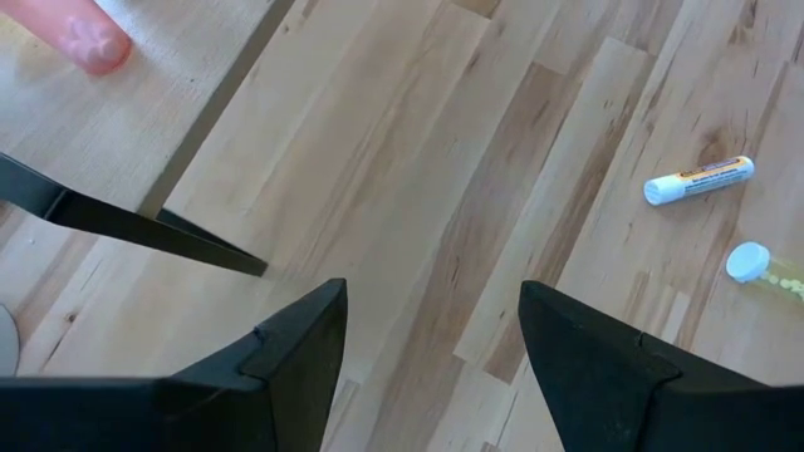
Between the pink bottle @ (70, 24) and the image centre, which has the larger pixel x-coordinate, the object or the centre?
A) the object
B) the centre
Answer: B
Which side of the pink bottle @ (70, 24), right or left from the camera's view, can a gripper come in from sideways with no risk of bumping the white bottle @ (671, 187)?
A) right
B) left
Answer: B
In a 1x2 grid whose cells are indexed by increasing x, which cell contains the white bottle @ (671, 187), column 1 or column 0?
A) column 1
B) column 0
Answer: A
Does the pink bottle @ (70, 24) miss out on being the more distant of it and the white bottle @ (671, 187) from the lens?
A) no
B) yes
Answer: B
If the photo is rotated 90 degrees clockwise, which ends up farther left: the white bottle @ (671, 187) or the pink bottle @ (70, 24)?
A) the pink bottle
B) the white bottle
Answer: B
